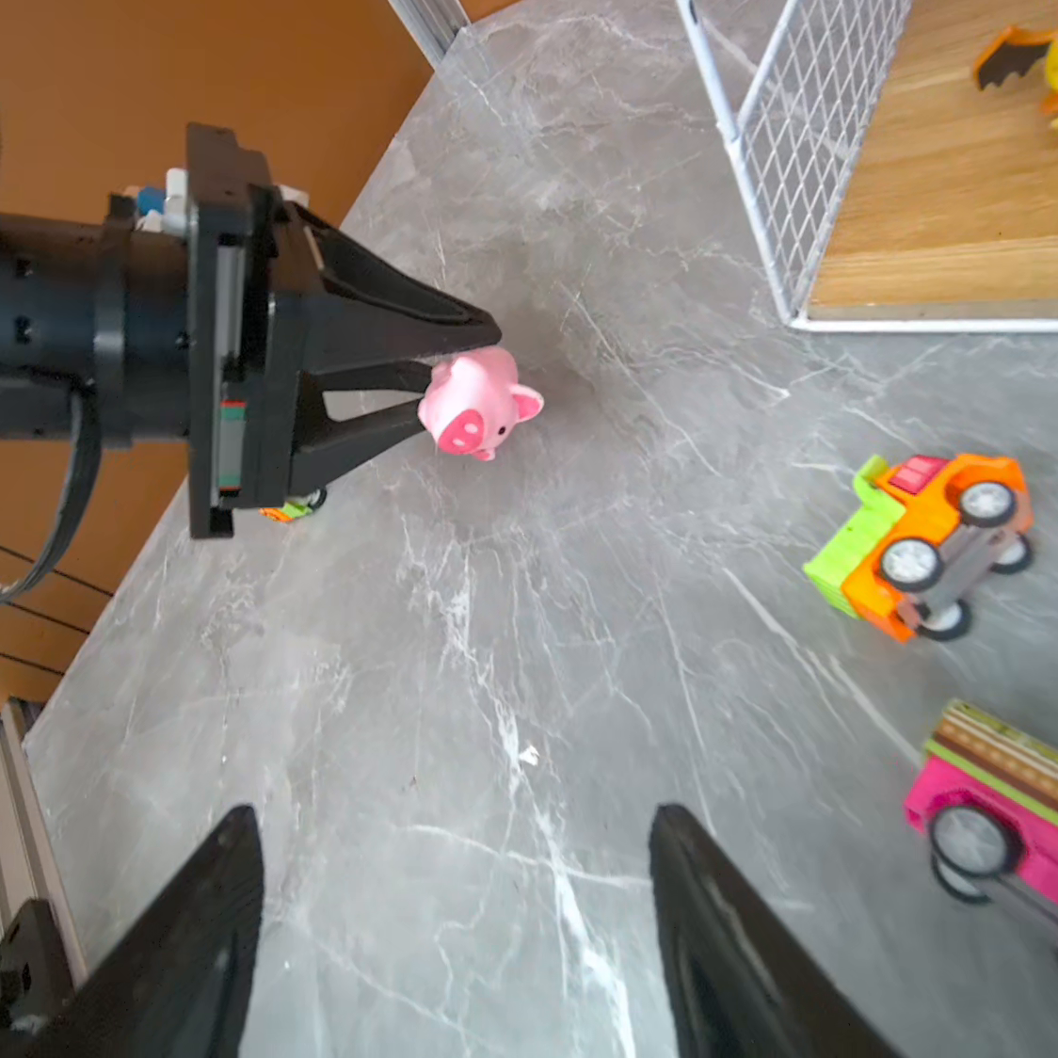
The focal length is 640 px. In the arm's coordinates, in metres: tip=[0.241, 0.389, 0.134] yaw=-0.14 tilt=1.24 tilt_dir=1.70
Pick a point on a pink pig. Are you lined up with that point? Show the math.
Pink pig: pixel (472, 405)
Spot straight below the gripper: (724, 917)
Offset right in the image ≈ -0.017 m
Offset up in the image ≈ 0.124 m
Image right, in the arm's axes = (cos(yaw), sin(yaw)) = (cos(-0.14), sin(-0.14)) = (0.990, -0.140)
Image up, in the arm's axes = (-sin(yaw), cos(yaw)) = (0.140, 0.990)
Move = offset right · image right + offset up · image up = -0.017 · (0.990, -0.140) + 0.124 · (0.140, 0.990) = (0.001, 0.125) m
Goal = tip + move = (0.241, 0.389) + (0.001, 0.125) = (0.242, 0.514) m
Distance to move = √(0.001² + 0.125²) = 0.125 m
Lined up (within 0.02 m)? 0.125 ≥ 0.02, so no
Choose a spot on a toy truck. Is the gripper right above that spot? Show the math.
Toy truck: pixel (943, 519)
Spot straight below the gripper: (724, 917)
Offset right in the image ≈ 0.084 m
Offset up in the image ≈ 0.069 m
Image right, in the arm's axes = (cos(yaw), sin(yaw)) = (cos(-0.14), sin(-0.14)) = (0.990, -0.140)
Image up, in the arm's axes = (-sin(yaw), cos(yaw)) = (0.140, 0.990)
Move = offset right · image right + offset up · image up = 0.084 · (0.990, -0.140) + 0.069 · (0.140, 0.990) = (0.093, 0.057) m
Goal = tip + move = (0.241, 0.389) + (0.093, 0.057) = (0.334, 0.446) m
Distance to move = √(0.093² + 0.057²) = 0.109 m
Lined up (within 0.02 m)? 0.109 ≥ 0.02, so no
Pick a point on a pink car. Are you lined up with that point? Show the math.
Pink car: pixel (1032, 828)
Spot straight below the gripper: (724, 917)
Offset right in the image ≈ 0.072 m
Offset up in the image ≈ 0.006 m
Image right, in the arm's axes = (cos(yaw), sin(yaw)) = (cos(-0.14), sin(-0.14)) = (0.990, -0.140)
Image up, in the arm's axes = (-sin(yaw), cos(yaw)) = (0.140, 0.990)
Move = offset right · image right + offset up · image up = 0.072 · (0.990, -0.140) + 0.006 · (0.140, 0.990) = (0.072, -0.004) m
Goal = tip + move = (0.241, 0.389) + (0.072, -0.004) = (0.313, 0.385) m
Distance to move = √(0.072² + (-0.004)²) = 0.072 m
Lined up (within 0.02 m)? 0.072 ≥ 0.02, so no
